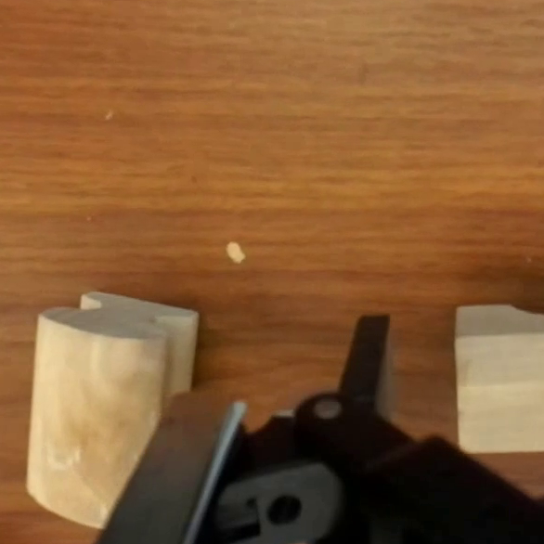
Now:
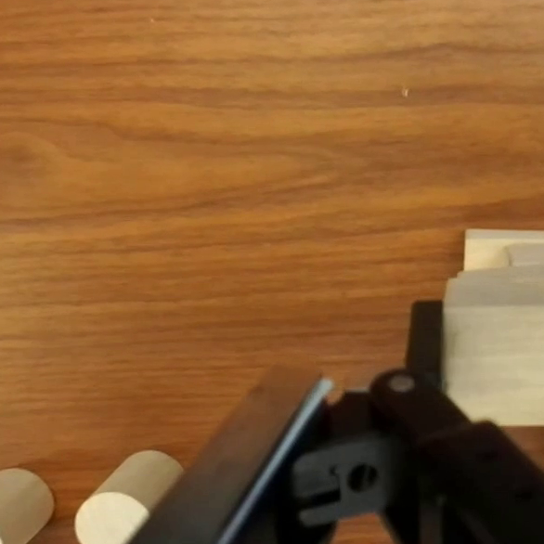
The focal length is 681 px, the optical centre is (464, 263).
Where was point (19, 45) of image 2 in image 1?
[350, 276]
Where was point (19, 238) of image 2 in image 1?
hidden
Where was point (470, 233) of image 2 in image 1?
out of view
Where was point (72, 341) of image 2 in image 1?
out of view
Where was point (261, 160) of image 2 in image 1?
out of view
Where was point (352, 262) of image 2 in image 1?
out of view
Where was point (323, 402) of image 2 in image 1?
on the gripper
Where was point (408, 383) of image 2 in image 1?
on the gripper
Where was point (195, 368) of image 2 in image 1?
out of view
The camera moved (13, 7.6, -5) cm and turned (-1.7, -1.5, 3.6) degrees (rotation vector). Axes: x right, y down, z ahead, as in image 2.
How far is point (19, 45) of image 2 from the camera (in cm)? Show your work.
Match in image 1: (350, 276)
Lens distortion: small
Corrected for the turn = (350, 276) rotated by (1.7, 1.5, -3.6) degrees = (369, 262)
Shift in x = 369 - 19 = 350 px
Pixels from centre = 369 - 464 = -95 px
Depth = (focal length · move right - pixels from centre · move ahead) / shift = (681 · 13 - (-95) · (-5)) / 350 = (8853 - 475) / 350 = 8378 / 350 = 23.9 cm
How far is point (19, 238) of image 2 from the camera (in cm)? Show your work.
Match in image 1: hidden, so can't triangulate
Estimated depth ≈ 25.5 cm
